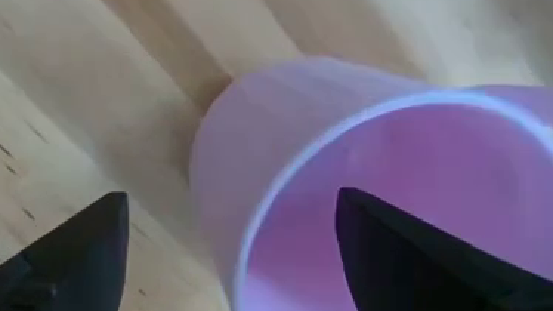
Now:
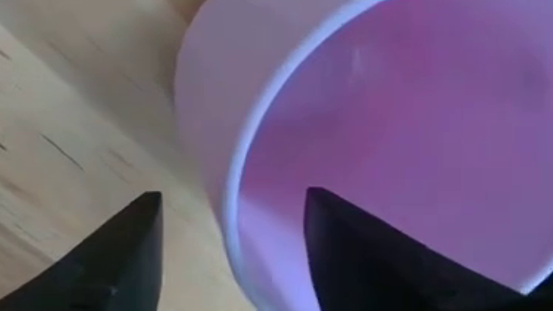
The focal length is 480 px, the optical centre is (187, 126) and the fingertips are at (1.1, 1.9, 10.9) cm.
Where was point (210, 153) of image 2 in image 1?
[223, 226]
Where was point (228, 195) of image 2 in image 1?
[238, 264]
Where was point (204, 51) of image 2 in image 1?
[218, 143]
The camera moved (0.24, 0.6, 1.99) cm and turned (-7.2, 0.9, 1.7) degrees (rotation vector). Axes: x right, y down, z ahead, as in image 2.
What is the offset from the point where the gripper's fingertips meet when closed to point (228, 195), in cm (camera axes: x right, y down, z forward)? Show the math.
In image 1: (238, 264)
Lens distortion: small
Without the rotation = (238, 264) rotated by (7.2, -0.9, -1.7) degrees = (232, 199)
Disparity in x = 232 - 228 = 4 px, too small to triangulate
Depth ~ 8.5 cm
Right of the camera = (x - centre x) * depth / focal length = (228 - 187) * 8.5 / 480 = 0.7 cm
Down from the camera = (y - centre y) * depth / focal length = (195 - 126) * 8.5 / 480 = 1.2 cm
From the fingertips = (right, down, depth) - fingertips = (0.7, 1.2, 8.5) - (1.1, 1.9, 10.9) = (-0.4, -0.7, -2.4) cm
Between the fingers? maybe
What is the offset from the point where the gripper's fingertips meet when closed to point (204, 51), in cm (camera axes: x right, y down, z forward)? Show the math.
In image 1: (218, 143)
Lens distortion: small
Without the rotation = (218, 143) rotated by (7.2, -0.9, -1.7) degrees = (210, 82)
Disparity in y = 82 - 51 = 31 px
Pixels from centre = 82 - 126 = -44 px
Depth = (focal length * move down - pixels from centre * move ahead) / disparity = (480 * 0.6 - (-44) * 1.99) / 31 = (288 - (-87.56)) / 31 = 375.56 / 31 = 12.1 cm
Right of the camera = (x - centre x) * depth / focal length = (204 - 187) * 12.1 / 480 = 0.4 cm
Down from the camera = (y - centre y) * depth / focal length = (51 - 126) * 12.1 / 480 = -1.9 cm
From the fingertips = (right, down, depth) - fingertips = (0.4, -1.9, 12.1) - (1.1, 1.9, 10.9) = (-0.7, -3.8, 1.2) cm
Between the fingers? no
